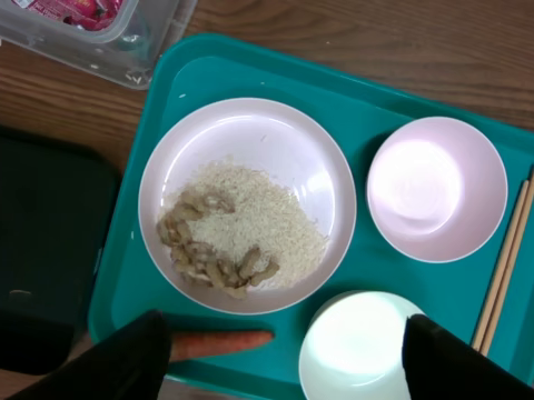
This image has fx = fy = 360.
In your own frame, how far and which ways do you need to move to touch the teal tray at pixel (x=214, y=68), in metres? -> The end effector reaches the teal tray with its fingertips after moving 0.066 meters left, 0.037 meters up and 0.272 meters forward.
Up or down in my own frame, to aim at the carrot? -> Aiming the end effector at the carrot requires, in the camera image, a move down.
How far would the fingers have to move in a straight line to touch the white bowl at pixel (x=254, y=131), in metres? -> The separation between the fingertips and the white bowl at pixel (x=254, y=131) measures 0.248 meters.
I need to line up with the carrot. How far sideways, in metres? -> To be in line with the carrot, the fingertips should slide 0.079 meters left.
